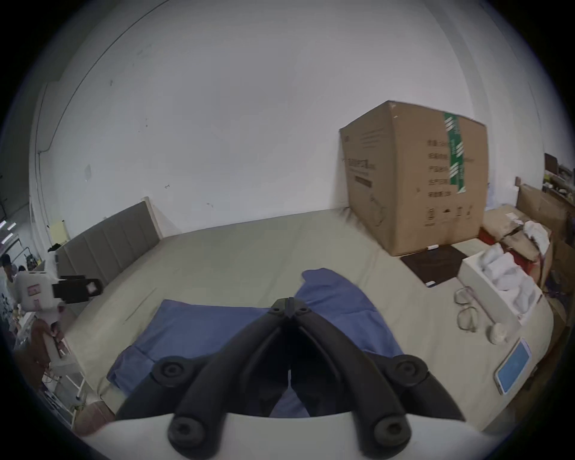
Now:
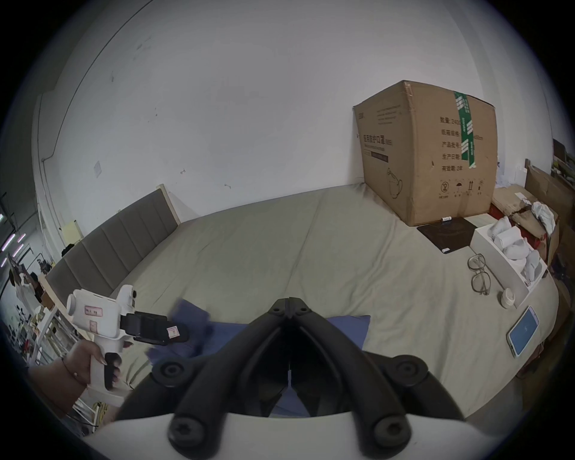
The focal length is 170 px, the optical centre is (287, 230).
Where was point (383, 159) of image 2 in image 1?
[366, 184]
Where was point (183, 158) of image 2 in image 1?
[169, 172]
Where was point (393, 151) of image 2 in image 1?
[376, 177]
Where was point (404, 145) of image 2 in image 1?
[388, 170]
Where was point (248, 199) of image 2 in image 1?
[230, 219]
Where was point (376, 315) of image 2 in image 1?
hidden
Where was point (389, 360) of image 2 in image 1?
on the gripper
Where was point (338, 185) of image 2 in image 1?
[321, 209]
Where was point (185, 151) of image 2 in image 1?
[172, 166]
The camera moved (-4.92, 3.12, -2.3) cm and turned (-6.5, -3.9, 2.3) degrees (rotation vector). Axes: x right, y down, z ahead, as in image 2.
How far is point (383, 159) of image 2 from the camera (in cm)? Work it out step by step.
In image 1: (366, 184)
Lens distortion: too large to triangulate
Estimated depth ≈ 64.5 cm
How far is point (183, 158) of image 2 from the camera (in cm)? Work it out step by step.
In image 1: (169, 172)
Lens distortion: too large to triangulate
Estimated depth ≈ 105.5 cm
